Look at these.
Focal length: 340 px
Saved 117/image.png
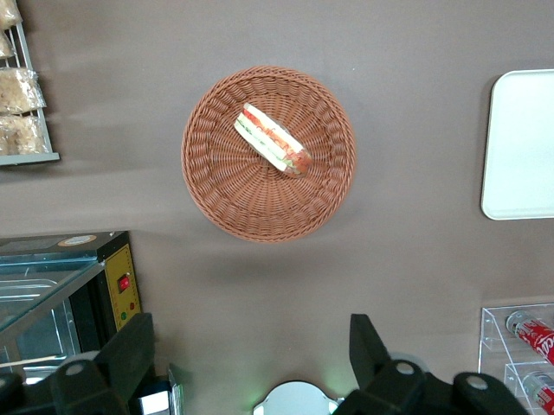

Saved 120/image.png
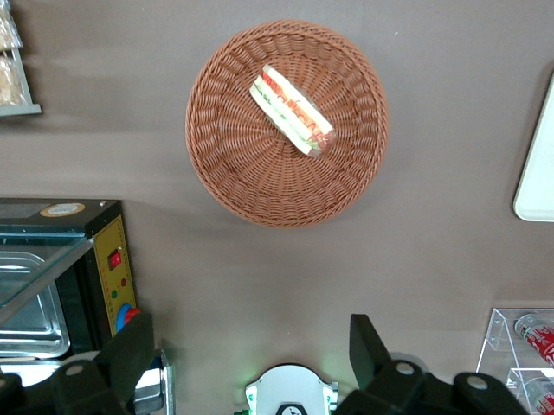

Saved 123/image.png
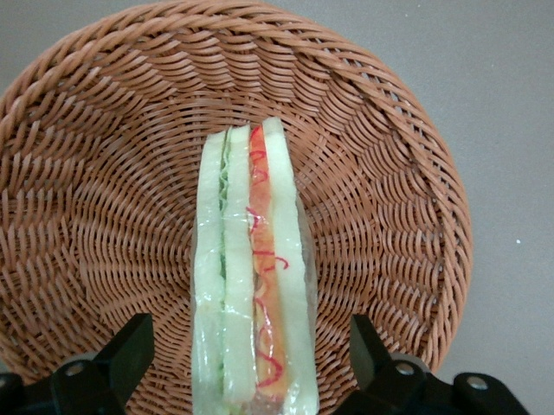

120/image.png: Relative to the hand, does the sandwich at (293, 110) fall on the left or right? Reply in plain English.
That's right.
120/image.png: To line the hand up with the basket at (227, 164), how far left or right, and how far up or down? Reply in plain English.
About 7.0 cm to the left and 6.4 cm up.
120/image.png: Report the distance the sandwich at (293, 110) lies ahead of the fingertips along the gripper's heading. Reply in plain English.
About 29.6 cm along the axis.
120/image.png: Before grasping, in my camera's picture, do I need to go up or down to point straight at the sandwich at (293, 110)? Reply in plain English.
Move up in the image.
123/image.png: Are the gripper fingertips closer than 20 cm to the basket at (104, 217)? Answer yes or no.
yes
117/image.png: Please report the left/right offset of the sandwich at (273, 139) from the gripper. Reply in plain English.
Looks like 0.5 cm to the right.
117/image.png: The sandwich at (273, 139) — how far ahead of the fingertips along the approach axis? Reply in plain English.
36.7 cm in the pointing direction.
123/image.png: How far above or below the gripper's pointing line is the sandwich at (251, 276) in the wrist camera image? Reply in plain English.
Moving 2.7 cm up aligns it.
